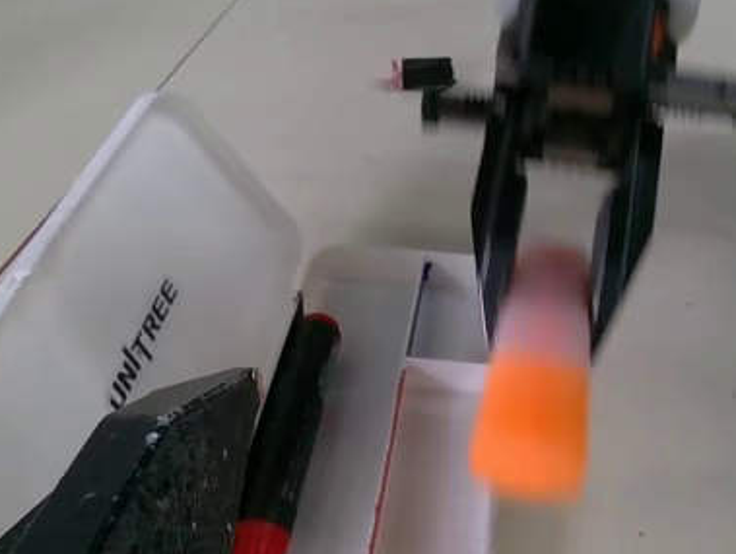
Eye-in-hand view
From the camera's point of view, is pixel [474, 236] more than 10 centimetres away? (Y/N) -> Y.
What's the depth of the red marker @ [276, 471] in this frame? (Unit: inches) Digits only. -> 9.8
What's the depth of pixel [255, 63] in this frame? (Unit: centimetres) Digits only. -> 48.9
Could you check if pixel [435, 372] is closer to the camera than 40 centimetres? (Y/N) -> Y.
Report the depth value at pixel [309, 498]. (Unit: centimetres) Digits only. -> 26.3
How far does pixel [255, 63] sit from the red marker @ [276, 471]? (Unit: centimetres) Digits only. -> 30.9
